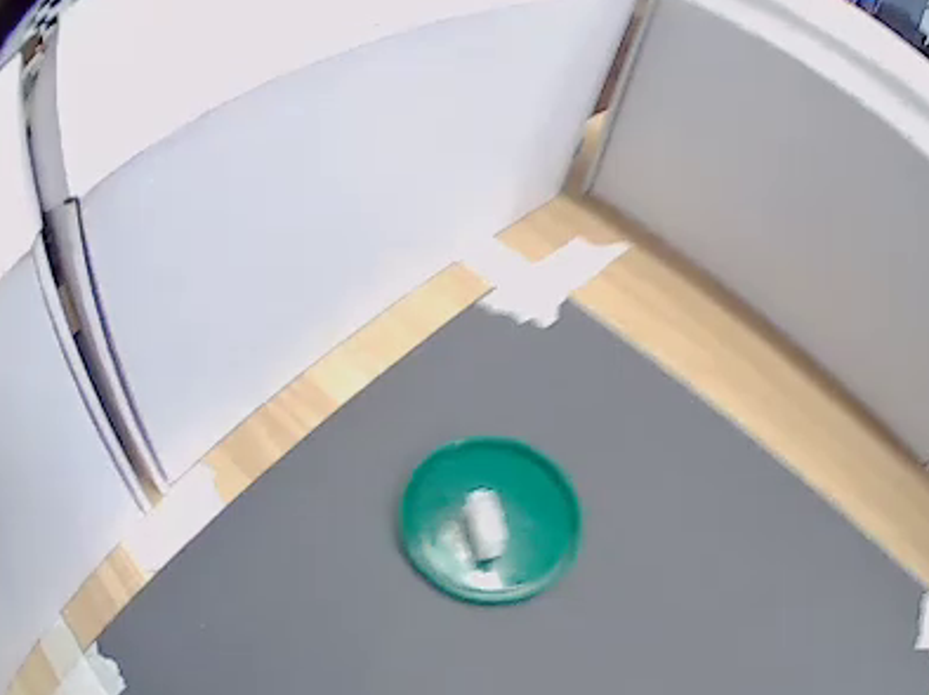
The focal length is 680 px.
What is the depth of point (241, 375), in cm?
29.0
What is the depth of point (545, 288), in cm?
41.3
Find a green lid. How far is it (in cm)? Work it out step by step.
Pixel: (534, 491)
Edges: (399, 521), (578, 521)
Size in the image = 578 − 399 = 179 px
Real size ≈ 8.6 cm
Depth = focal length × real size ÷ size in the image = 680 × 8.6 ÷ 179 = 32.7 cm
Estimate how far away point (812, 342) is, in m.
0.42
